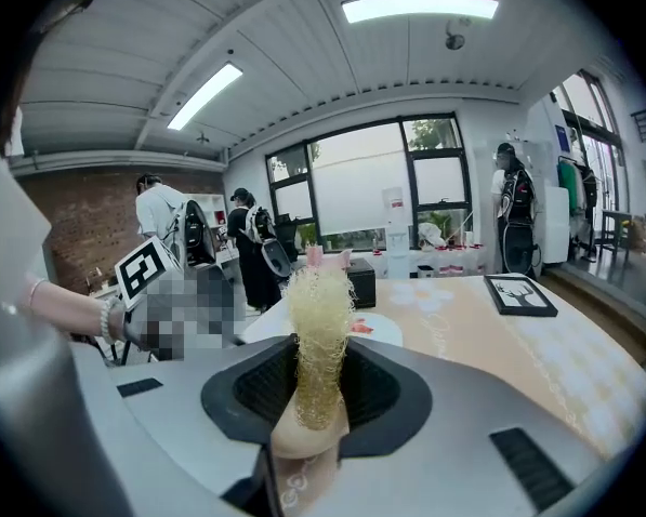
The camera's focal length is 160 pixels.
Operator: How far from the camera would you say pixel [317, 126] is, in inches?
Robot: Pixel [317, 126] sits about 93.1 in away.
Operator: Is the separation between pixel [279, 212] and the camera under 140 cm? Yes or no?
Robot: no
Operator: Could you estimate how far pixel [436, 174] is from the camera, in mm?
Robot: About 2131 mm.
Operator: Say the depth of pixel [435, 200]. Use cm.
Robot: Maybe 224.5 cm.
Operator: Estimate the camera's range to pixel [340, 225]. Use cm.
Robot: Somewhere near 291.1 cm.
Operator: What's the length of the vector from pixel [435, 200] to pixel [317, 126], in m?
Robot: It comes to 2.329 m.
